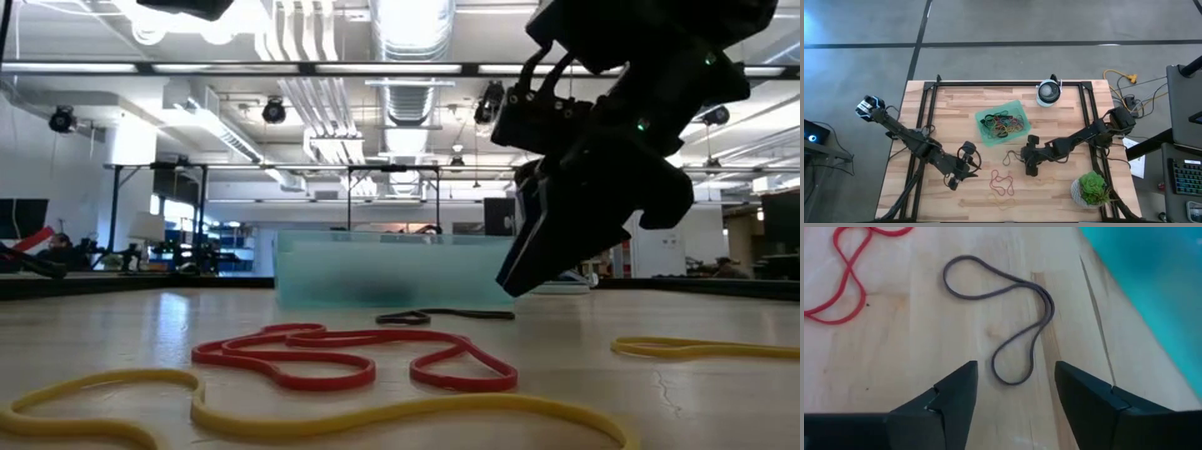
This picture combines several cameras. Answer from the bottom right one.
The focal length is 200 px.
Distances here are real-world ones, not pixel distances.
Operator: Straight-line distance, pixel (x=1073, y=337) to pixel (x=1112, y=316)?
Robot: Roughly 3.7 cm.
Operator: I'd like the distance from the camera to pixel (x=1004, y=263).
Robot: The depth is 15.5 cm.
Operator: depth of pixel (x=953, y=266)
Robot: Maybe 15.0 cm.
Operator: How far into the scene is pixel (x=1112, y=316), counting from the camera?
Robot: That's 14.8 cm.
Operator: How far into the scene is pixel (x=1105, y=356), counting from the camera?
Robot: Around 13.8 cm.
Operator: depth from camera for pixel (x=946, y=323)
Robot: Close to 13.6 cm.
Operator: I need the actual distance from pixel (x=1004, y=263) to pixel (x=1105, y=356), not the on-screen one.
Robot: I get 10.0 cm.
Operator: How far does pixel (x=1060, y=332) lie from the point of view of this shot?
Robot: 14.1 cm.
